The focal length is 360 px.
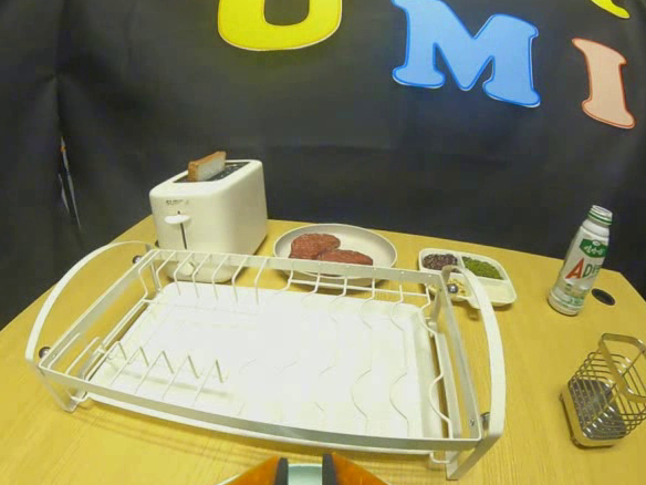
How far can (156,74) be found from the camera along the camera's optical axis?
0.728m

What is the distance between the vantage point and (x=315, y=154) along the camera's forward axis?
806mm

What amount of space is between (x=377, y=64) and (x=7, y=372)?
926 mm

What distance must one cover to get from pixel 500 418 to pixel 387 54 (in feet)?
2.643

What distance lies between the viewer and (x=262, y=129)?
2.579 ft

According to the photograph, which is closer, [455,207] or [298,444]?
[298,444]

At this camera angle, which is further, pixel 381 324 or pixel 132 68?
pixel 132 68

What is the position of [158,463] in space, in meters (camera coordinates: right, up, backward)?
(-0.142, -0.206, -0.228)

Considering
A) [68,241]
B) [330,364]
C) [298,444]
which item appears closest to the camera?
[298,444]

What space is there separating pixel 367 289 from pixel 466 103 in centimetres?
58.0

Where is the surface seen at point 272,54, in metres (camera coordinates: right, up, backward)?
(-0.104, 0.500, -0.717)

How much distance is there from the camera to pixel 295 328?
0.422m

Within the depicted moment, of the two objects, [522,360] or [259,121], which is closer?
[522,360]

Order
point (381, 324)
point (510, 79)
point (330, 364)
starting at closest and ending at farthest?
point (330, 364)
point (381, 324)
point (510, 79)

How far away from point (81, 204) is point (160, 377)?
784 mm

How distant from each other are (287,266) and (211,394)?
0.665 feet

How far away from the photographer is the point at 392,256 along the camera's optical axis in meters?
0.606

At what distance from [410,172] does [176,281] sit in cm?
58.0

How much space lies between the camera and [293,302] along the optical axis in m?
0.468

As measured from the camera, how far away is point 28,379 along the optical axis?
30.9 cm

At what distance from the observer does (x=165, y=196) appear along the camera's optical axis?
1.526 feet

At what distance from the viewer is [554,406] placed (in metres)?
0.301

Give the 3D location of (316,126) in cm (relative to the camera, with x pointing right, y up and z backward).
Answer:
(-1.1, 30.2, -78.2)
